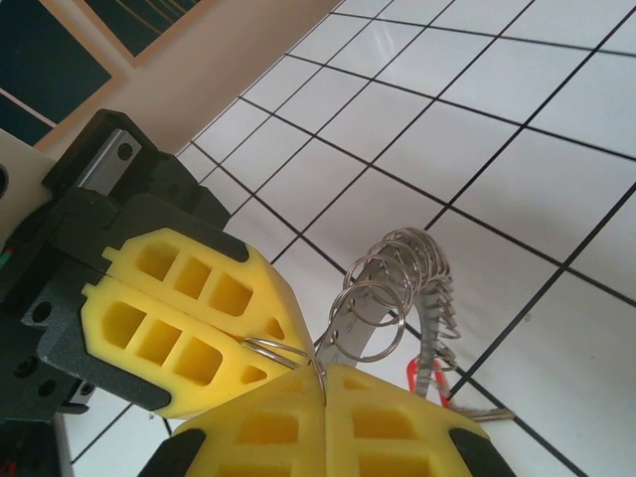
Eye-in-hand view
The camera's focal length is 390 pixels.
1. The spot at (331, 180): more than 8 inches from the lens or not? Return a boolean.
true
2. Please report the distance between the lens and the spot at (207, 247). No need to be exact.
I'd say 4 inches.
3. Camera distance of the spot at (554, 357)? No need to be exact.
9 inches, roughly.
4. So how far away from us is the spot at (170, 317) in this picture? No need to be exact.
4 inches or so.
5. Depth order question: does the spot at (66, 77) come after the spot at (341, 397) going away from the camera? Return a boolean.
true
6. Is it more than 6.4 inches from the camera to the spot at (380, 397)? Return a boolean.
false
